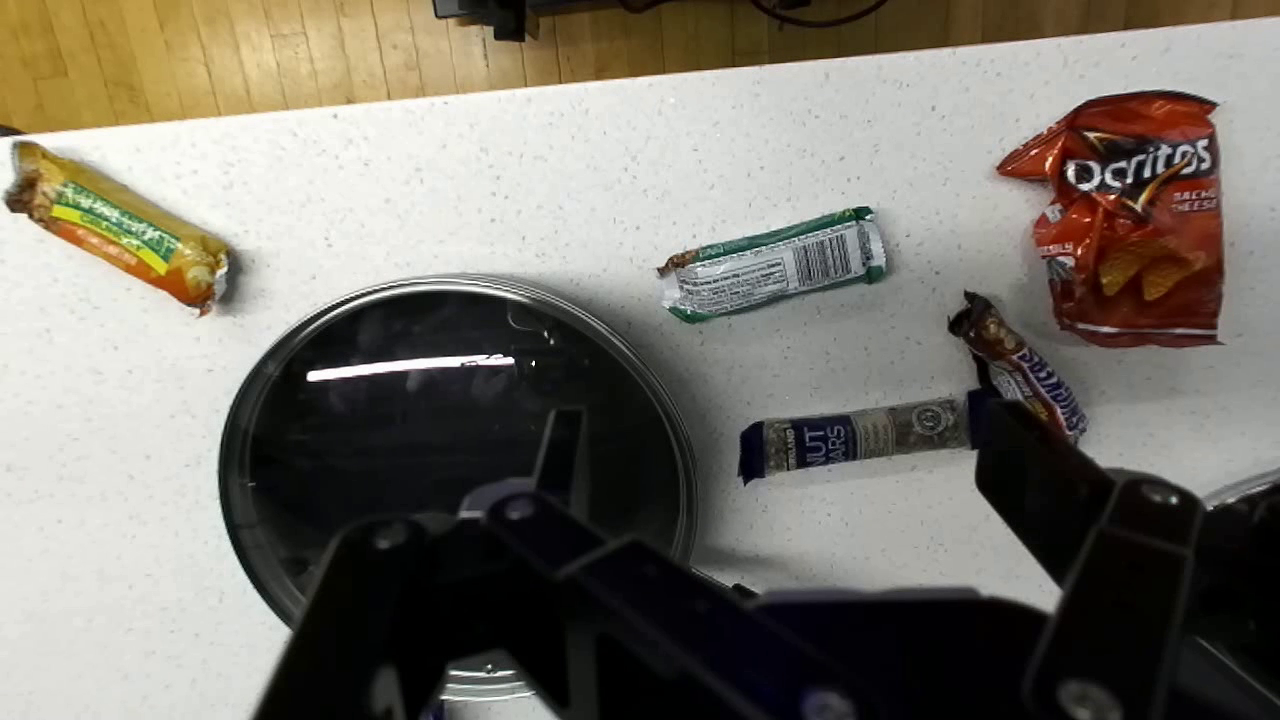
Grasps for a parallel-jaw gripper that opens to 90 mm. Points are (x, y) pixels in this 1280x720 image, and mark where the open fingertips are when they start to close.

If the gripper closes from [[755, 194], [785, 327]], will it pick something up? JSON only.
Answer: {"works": true}

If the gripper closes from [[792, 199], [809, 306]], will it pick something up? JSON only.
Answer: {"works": true}

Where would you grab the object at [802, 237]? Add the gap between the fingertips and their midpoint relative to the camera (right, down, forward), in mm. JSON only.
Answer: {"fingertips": [[758, 216], [778, 308]], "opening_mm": 59, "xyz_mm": [74, -54, 441]}

